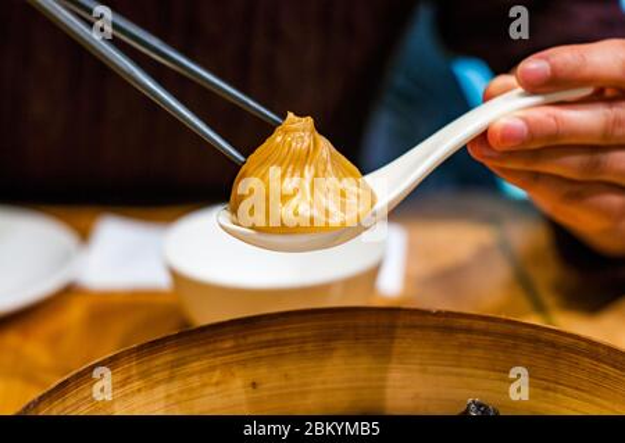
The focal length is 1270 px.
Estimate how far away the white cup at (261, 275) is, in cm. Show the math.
Opposite edges: (167, 267), (387, 241)
Actual size ≈ 8.0 cm
Size in pixels = √((387 − 167)² + (267 − 241)²) = 222 px
Depth = focal length × actual size ÷ size in pixels = 1270 × 8.0 ÷ 222 = 45.8 cm
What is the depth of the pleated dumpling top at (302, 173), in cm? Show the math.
Opposite edges: (229, 201), (375, 201)
Actual size ≈ 4.1 cm
Size in pixels = 375 − 229 = 146 px
Depth = focal length × actual size ÷ size in pixels = 1270 × 4.1 ÷ 146 = 35.7 cm
